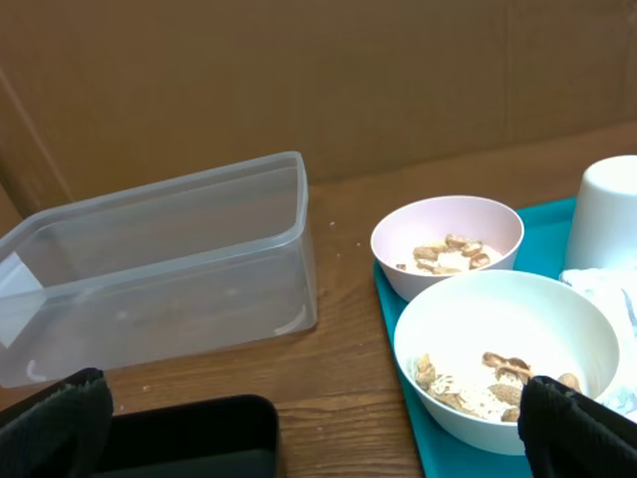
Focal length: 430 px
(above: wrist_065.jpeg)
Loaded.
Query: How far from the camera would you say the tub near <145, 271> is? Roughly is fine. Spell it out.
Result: Three hundred eleven millimetres.
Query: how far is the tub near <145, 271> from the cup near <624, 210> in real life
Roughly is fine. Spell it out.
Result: Three hundred thirty millimetres.
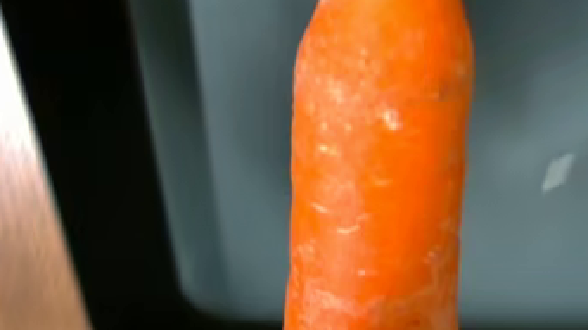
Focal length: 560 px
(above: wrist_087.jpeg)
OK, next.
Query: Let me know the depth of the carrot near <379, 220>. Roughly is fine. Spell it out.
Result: Sixty-nine millimetres.
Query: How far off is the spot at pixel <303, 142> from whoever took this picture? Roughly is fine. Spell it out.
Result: Seventy-six millimetres.
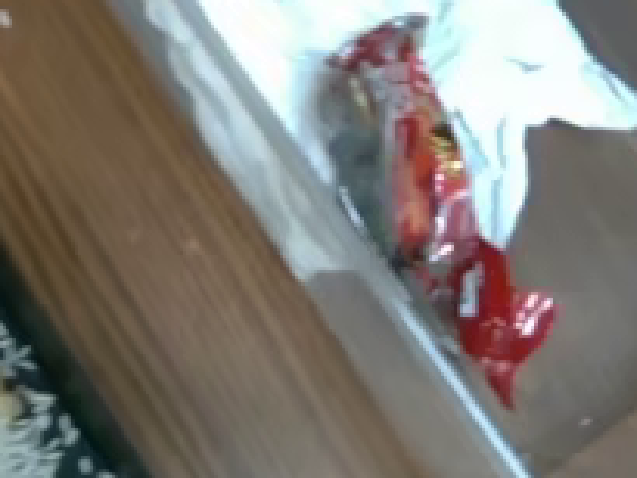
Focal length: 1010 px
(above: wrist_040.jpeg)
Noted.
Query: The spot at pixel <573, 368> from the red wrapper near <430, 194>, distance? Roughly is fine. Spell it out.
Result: One hundred one millimetres.
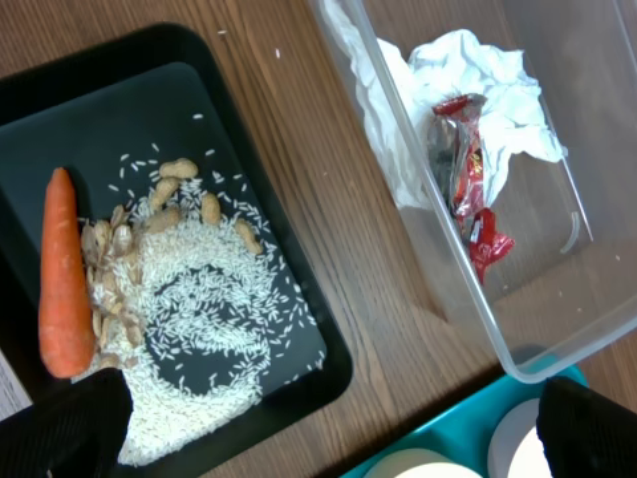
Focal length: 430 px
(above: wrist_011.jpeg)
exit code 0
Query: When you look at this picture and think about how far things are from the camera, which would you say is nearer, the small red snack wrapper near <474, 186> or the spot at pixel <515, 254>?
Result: The small red snack wrapper near <474, 186>.
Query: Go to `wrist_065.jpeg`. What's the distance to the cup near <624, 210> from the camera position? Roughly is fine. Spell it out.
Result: Two hundred eighty-one millimetres.
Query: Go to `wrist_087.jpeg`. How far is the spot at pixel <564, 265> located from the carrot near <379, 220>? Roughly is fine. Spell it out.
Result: One hundred twenty-nine millimetres.
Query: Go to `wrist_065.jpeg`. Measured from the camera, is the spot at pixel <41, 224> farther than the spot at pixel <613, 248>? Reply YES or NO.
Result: YES.
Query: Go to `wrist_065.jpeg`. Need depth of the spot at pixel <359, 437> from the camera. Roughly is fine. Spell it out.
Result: Two hundred sixty-six millimetres.
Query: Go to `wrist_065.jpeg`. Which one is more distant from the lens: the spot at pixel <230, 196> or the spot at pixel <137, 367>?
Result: The spot at pixel <230, 196>.
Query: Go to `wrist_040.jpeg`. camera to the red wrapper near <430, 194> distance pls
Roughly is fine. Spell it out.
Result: Three hundred fifty-three millimetres.
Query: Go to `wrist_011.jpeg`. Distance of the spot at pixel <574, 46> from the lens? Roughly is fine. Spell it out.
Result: Three hundred twenty-six millimetres.
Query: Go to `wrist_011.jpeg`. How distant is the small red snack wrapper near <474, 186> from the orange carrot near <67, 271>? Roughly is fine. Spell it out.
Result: Two hundred eighty millimetres.
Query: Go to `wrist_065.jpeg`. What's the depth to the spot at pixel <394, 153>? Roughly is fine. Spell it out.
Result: Five hundred ninety-four millimetres.
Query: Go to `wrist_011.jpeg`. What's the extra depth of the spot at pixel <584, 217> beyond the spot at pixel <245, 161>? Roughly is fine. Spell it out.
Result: Sixty-six millimetres.
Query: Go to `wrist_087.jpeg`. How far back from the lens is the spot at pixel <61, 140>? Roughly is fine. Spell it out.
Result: One hundred fifty-four millimetres.
